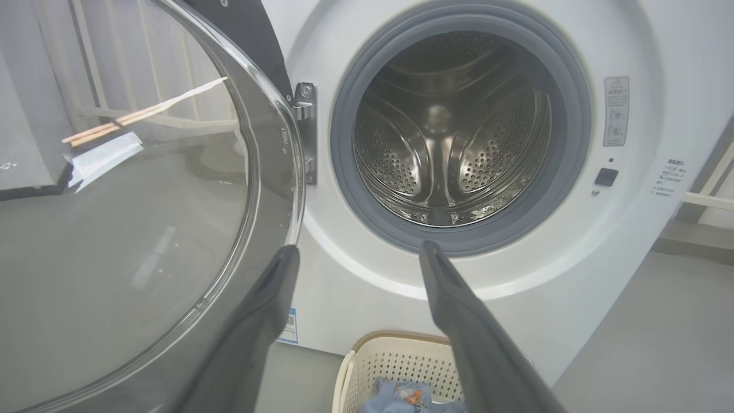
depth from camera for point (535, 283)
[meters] 0.428 m
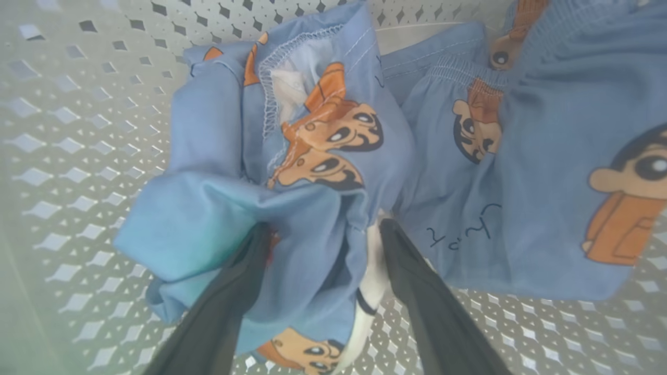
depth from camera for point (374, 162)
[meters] 0.085 m
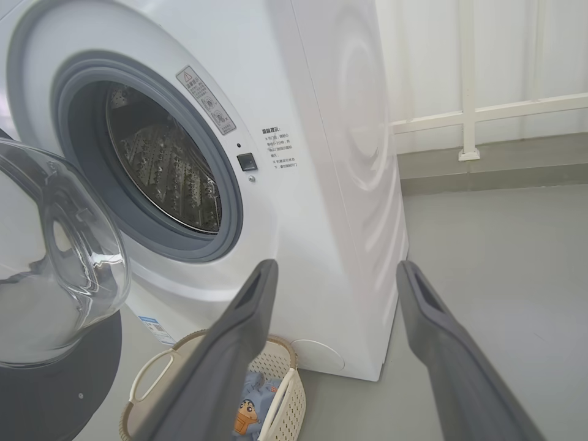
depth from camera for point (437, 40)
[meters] 0.993 m
